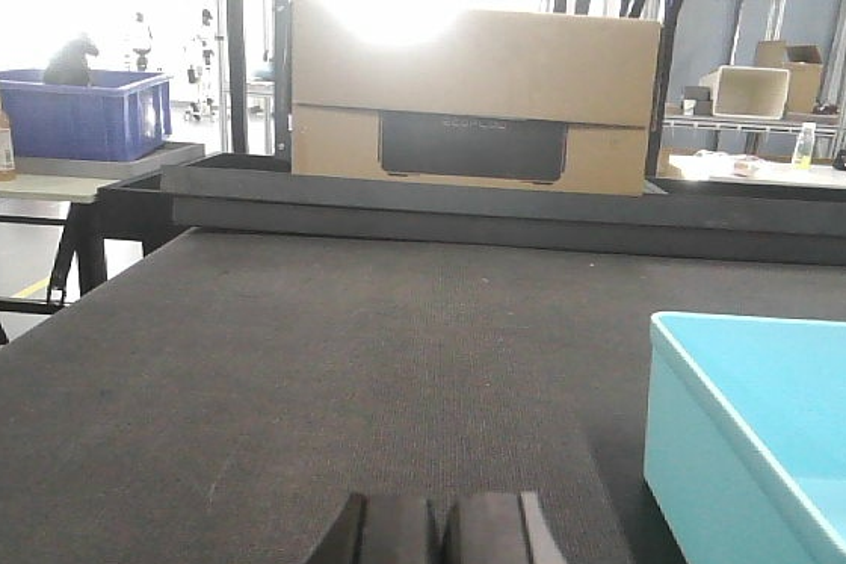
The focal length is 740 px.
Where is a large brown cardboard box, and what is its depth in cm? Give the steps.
Position in the image: (506, 71)
Opposite edges: (293, 85), (650, 108)
Apparent size = √((650 − 293)² + (108 − 85)²) = 358 px
Real size ≈ 45.5 cm
Depth = focal length × real size ÷ apparent size = 740 × 45.5 ÷ 358 = 94.1 cm
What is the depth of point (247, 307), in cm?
70.3
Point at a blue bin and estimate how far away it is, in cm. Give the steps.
Position in the image: (114, 120)
Opposite edges: (74, 157), (75, 86)
Apparent size = √((75 − 74)² + (157 − 86)²) = 71 px
Real size ≈ 13.5 cm
Depth = focal length × real size ÷ apparent size = 740 × 13.5 ÷ 71 = 140.7 cm
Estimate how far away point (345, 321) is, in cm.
67.7
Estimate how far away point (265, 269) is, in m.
0.82
